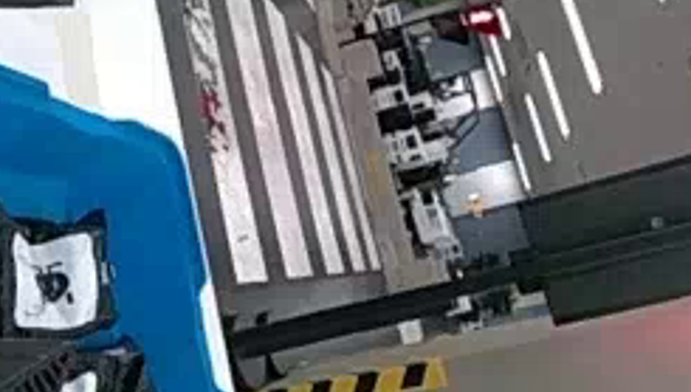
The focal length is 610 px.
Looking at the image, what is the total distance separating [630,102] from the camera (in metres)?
5.642

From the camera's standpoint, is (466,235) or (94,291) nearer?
(94,291)

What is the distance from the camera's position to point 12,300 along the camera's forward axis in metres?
0.328

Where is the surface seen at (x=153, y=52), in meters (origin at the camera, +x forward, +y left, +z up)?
(0.661, 0.214, 0.161)

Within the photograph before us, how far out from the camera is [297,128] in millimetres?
4567

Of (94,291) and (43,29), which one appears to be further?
(43,29)

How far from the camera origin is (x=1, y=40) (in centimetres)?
41.7

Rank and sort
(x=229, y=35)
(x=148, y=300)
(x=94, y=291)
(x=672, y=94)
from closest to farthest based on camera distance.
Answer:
(x=94, y=291), (x=148, y=300), (x=229, y=35), (x=672, y=94)

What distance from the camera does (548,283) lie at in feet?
5.285

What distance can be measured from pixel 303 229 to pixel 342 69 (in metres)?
3.836

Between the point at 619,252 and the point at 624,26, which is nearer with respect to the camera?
the point at 619,252

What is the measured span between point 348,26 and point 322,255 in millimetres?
4188

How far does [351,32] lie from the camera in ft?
24.898

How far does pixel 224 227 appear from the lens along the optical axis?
107.28 inches

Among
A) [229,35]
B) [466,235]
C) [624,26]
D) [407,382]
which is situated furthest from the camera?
[466,235]

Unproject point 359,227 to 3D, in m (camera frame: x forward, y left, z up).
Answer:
(6.064, -0.123, -0.299)

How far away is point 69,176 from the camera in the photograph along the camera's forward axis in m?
0.442

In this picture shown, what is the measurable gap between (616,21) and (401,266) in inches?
137.40

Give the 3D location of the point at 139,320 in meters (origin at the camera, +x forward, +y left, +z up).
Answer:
(0.459, 0.157, -0.095)

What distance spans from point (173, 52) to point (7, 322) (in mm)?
2506

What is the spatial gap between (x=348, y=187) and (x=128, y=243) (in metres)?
5.551

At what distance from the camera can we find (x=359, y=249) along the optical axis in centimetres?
575.4

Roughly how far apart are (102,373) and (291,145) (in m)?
3.965
